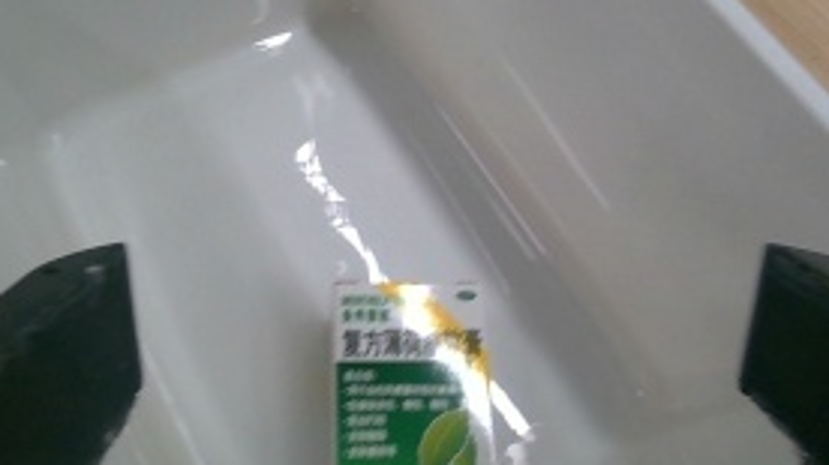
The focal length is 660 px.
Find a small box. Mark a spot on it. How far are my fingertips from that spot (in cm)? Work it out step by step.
Where the fingertips would meet: at (432, 268), depth ≈ 11.2 cm
Small box: at (416, 445), depth ≈ 20.0 cm
Forward = object depth − fingertip depth = 20.0 − 11.2 = 8.8 cm
Right of the fingertips ≈ 0.2 cm
Down from the fingertips ≈ 6.0 cm
Distance = √(forward² + right² + down²) = √(8.8² + 0.2² + 6.0²) = 10.7 cm
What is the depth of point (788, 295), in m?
0.078
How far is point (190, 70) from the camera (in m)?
0.278
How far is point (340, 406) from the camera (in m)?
0.201
